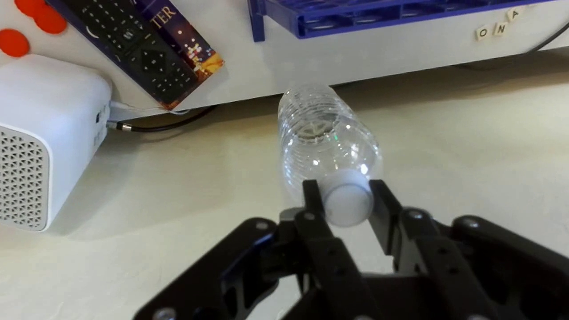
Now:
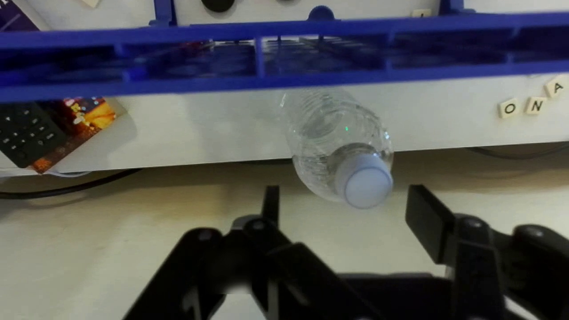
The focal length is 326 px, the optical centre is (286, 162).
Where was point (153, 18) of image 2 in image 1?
out of view
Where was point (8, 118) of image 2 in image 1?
[161, 69]
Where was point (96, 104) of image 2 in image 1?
[209, 55]
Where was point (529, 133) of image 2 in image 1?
[496, 49]
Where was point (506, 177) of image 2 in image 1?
[480, 86]
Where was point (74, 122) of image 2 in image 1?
[194, 69]
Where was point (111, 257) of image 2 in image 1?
[233, 159]
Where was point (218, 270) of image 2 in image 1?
on the gripper
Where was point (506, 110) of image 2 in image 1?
[481, 34]
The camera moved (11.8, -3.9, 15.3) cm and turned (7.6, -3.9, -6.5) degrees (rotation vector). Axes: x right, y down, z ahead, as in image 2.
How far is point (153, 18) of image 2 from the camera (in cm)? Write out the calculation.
In image 1: out of view, so can't triangulate
Depth ~ 30.3 cm
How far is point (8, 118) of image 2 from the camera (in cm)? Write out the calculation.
In image 1: (161, 69)
Lens distortion: small
With the camera's turn undone = (161, 69) rotated by (-7.6, 3.9, 6.5) degrees = (197, 104)
Shift in x = 197 - 8 = 189 px
Pixels from centre = 197 - 286 = -89 px
Depth = (focal length * move right - pixels from centre * move ahead) / shift = (326 * 11.8 - (-89) * 15.3) / 189 = (3846.8 - (-1361.7)) / 189 = 5208.5 / 189 = 27.6 cm
